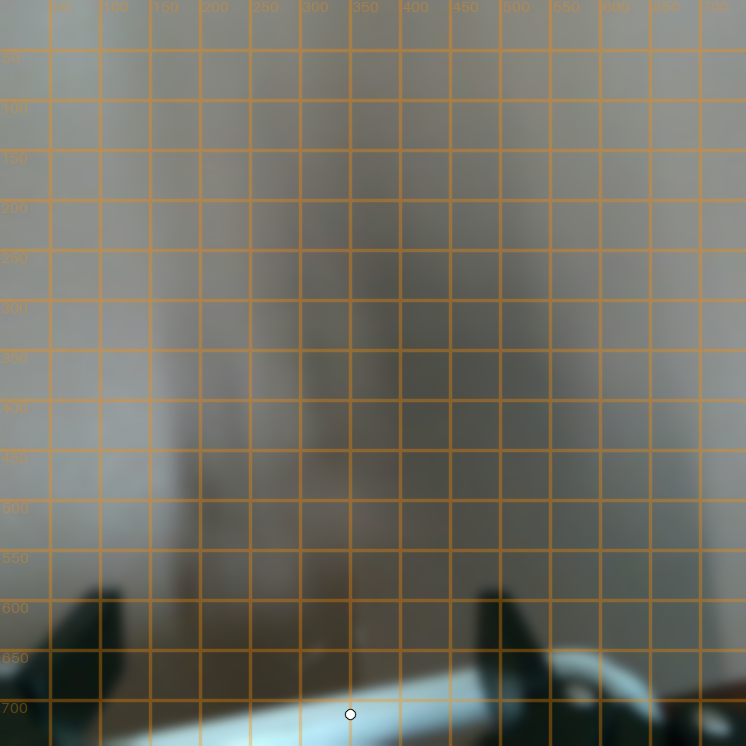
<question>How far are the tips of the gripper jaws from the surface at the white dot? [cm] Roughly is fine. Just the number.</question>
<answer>3</answer>
